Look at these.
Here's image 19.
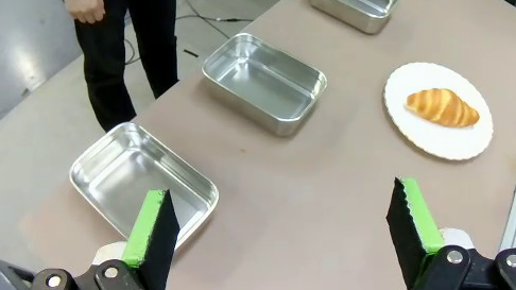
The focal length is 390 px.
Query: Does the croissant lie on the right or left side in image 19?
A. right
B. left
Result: A
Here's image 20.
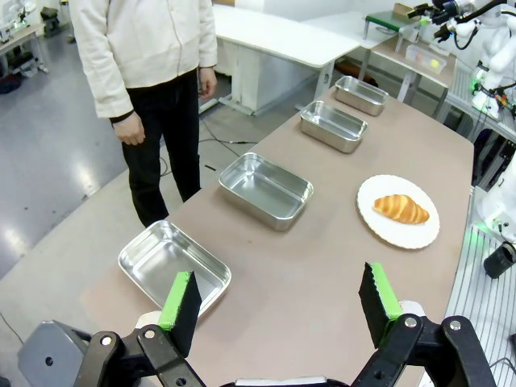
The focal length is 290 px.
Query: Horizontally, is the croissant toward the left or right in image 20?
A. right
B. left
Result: A
